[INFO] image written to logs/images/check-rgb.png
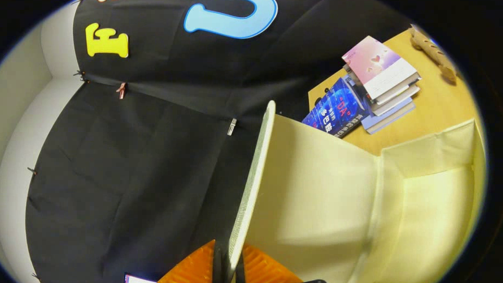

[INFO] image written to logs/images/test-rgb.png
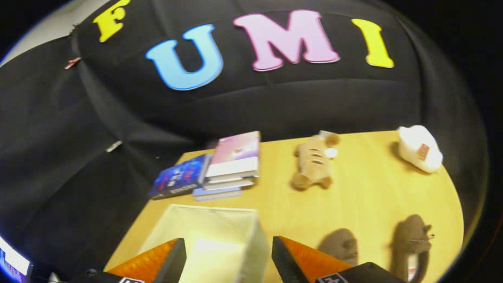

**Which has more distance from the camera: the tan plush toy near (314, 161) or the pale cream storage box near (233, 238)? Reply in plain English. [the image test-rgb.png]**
Between the tan plush toy near (314, 161) and the pale cream storage box near (233, 238), the one that lies farther from the camera is the tan plush toy.

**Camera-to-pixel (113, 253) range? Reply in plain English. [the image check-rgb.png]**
Pixel (113, 253) has a depth from the camera of 473 millimetres.

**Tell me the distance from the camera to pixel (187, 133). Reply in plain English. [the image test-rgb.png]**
From where the picture was taken, pixel (187, 133) is about 883 millimetres away.

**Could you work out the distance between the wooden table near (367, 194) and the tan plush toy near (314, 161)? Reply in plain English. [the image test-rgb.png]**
The distance of the wooden table near (367, 194) from the tan plush toy near (314, 161) is about 191 millimetres.

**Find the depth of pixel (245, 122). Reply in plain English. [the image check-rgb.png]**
Pixel (245, 122) has a depth from the camera of 980 millimetres.

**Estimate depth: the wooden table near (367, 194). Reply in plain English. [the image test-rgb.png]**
In camera coordinates, the wooden table near (367, 194) has a depth of 394 millimetres.

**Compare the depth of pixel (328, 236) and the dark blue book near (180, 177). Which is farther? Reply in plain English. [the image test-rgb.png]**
Of pixel (328, 236) and the dark blue book near (180, 177), the one farther from the camera is the dark blue book near (180, 177).

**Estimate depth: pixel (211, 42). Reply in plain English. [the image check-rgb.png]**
The picture puts pixel (211, 42) at a depth of 608 millimetres.

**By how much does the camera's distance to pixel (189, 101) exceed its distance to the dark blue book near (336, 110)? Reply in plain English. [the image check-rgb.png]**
Behind the dark blue book near (336, 110), at a greater camera distance, sits pixel (189, 101), by 398 millimetres.

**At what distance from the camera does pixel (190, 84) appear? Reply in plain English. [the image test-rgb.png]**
The estimated depth of pixel (190, 84) from the camera is 718 millimetres.

